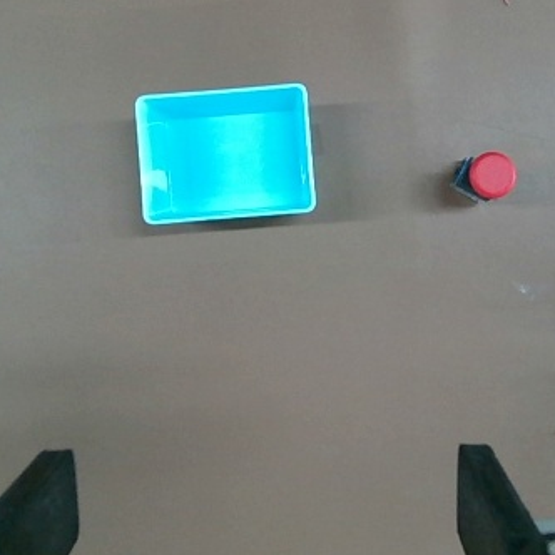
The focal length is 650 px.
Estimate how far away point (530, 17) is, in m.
0.612
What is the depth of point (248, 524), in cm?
60.1
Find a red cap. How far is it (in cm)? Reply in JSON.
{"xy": [493, 176], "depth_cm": 53.7}
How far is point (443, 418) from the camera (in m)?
0.605
